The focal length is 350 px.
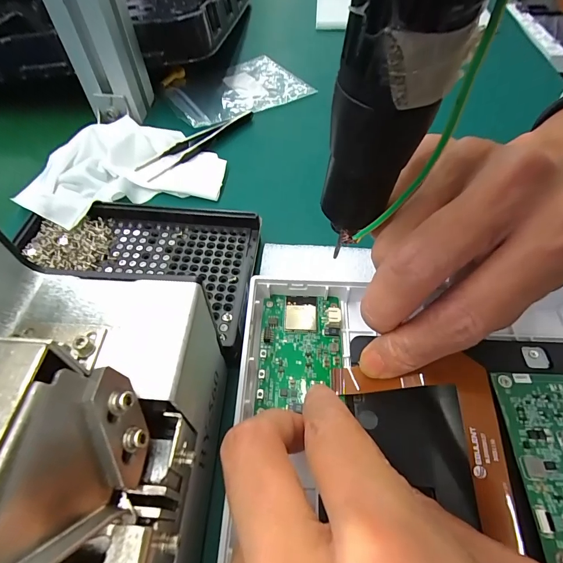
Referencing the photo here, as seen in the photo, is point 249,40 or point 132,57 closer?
point 132,57

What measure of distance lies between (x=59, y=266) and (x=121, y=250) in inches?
1.30

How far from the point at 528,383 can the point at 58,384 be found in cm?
17.6

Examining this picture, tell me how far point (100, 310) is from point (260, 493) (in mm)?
69

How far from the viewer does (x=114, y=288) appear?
112 millimetres

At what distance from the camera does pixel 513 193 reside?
112mm

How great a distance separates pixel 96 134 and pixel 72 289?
0.694 feet

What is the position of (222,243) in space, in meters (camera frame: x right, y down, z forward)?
(-0.036, -0.023, 0.213)

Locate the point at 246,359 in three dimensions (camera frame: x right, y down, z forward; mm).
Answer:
(-15, 35, 158)

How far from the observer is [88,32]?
10.01 inches

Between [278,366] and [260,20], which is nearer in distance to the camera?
[278,366]

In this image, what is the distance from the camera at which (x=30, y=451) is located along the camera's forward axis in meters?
0.07

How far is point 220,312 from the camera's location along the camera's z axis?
0.606 feet

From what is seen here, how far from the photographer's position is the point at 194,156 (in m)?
0.28

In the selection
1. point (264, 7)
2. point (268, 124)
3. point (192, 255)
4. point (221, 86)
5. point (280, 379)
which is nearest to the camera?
point (280, 379)

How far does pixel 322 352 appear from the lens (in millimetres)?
170

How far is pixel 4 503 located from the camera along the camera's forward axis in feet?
0.21

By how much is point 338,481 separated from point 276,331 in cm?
9.7

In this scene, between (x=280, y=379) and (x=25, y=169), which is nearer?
(x=280, y=379)

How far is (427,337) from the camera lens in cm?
12.6

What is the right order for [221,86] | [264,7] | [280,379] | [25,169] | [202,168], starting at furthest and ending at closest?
[264,7], [25,169], [221,86], [202,168], [280,379]

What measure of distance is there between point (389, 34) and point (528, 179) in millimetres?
65

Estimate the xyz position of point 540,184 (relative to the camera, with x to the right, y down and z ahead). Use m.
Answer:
(0.082, -0.031, 0.111)
